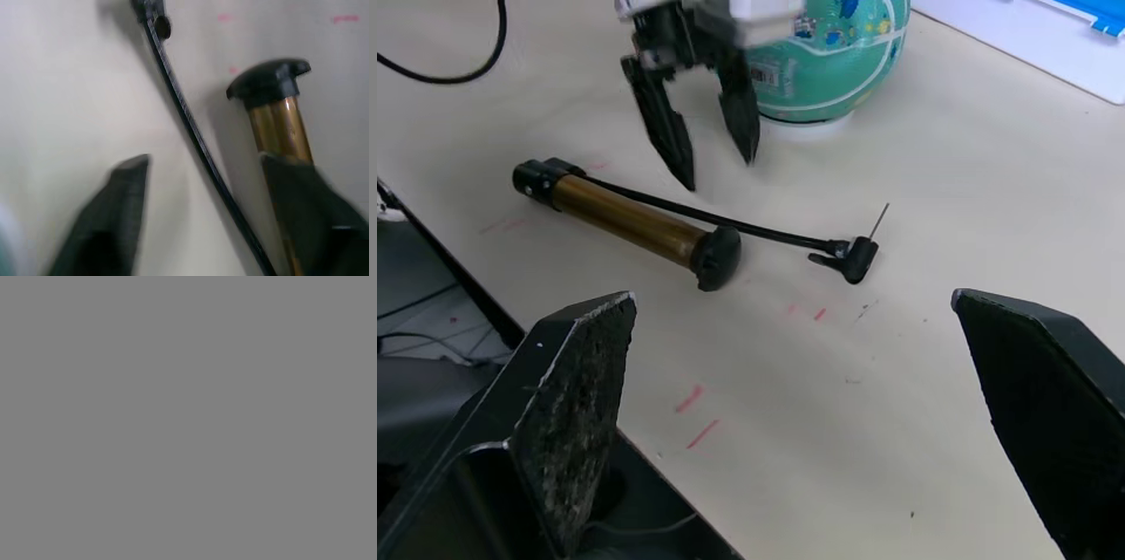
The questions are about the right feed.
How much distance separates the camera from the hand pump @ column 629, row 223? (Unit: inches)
Around 12.8 in
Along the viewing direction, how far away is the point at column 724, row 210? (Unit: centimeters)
Around 35.8 cm
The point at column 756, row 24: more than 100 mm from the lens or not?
Yes
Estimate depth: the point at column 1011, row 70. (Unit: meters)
Around 0.505 m
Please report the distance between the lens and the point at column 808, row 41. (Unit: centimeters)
Around 35.0 cm
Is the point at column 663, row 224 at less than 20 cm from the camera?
No
